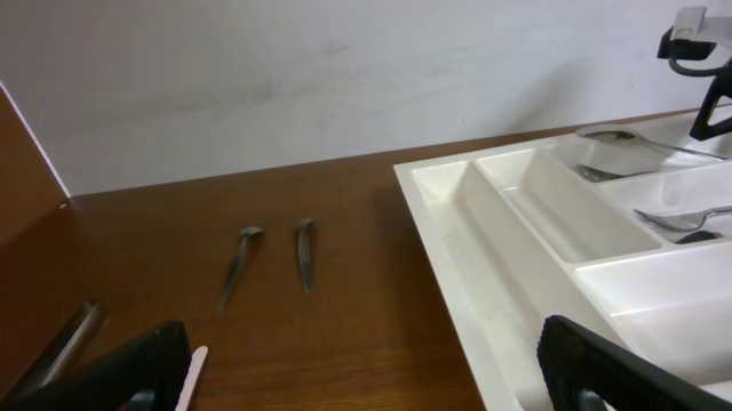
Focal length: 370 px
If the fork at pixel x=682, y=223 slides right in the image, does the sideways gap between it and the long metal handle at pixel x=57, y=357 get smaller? no
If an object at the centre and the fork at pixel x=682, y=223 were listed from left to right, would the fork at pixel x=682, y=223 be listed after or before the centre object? after
